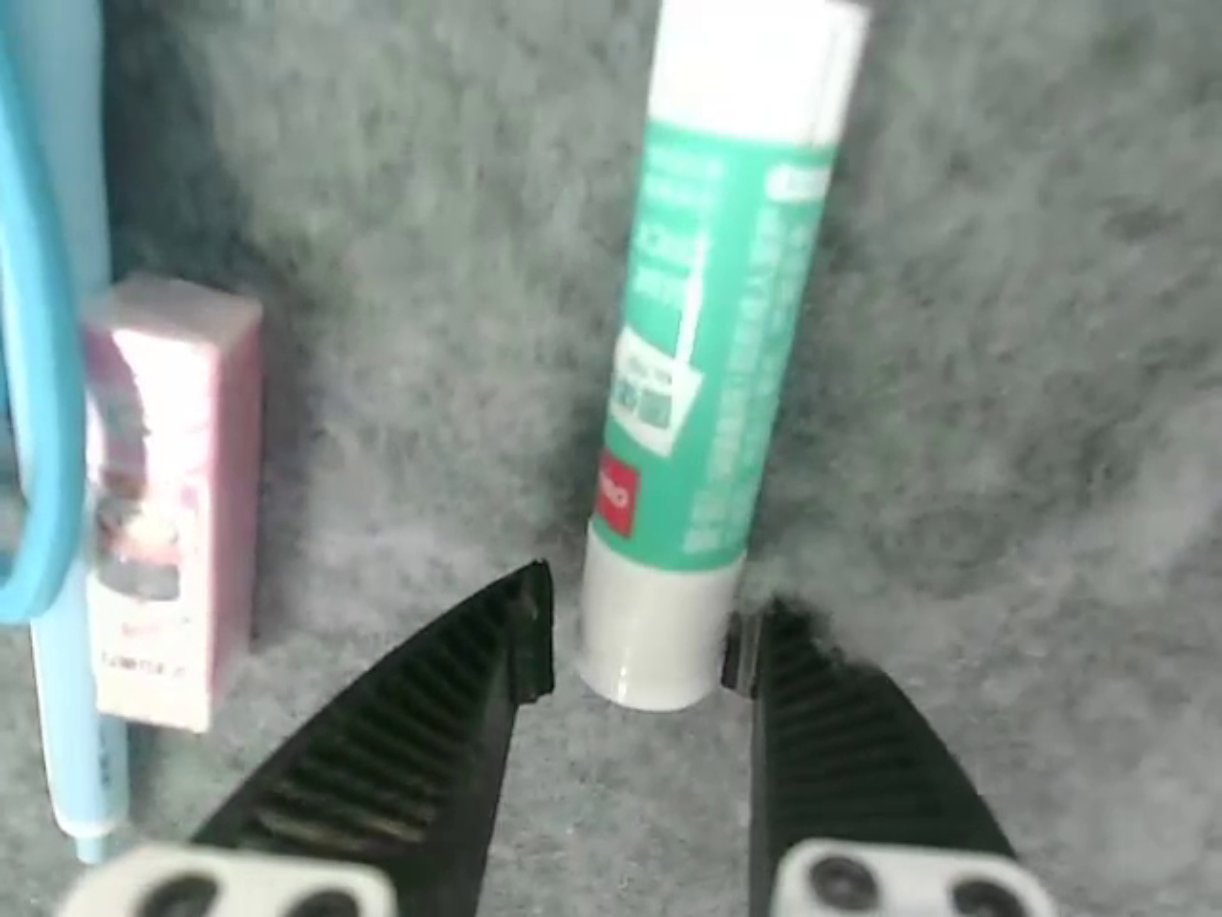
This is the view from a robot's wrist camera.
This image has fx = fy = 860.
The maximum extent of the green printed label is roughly 5.0 cm.
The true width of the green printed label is 1.9 cm.
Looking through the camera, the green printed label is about 8.6 cm away.
